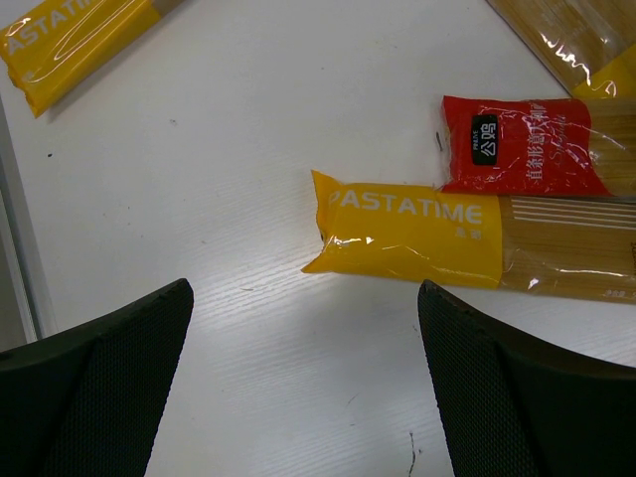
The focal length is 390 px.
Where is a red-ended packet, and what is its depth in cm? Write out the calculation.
Position in the image: (553, 146)
Edge pixels: (538, 193), (539, 100)
Size in pixels = √((539 − 538)² + (193 − 100)²) = 93 px
Actual size ≈ 7.4 cm
Depth = focal length × actual size ÷ size in pixels = 390 × 7.4 ÷ 93 = 31.0 cm
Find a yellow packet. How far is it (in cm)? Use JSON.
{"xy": [65, 39], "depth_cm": 33.2}
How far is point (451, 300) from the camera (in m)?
0.118
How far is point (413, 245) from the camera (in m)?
0.303
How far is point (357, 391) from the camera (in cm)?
32.4
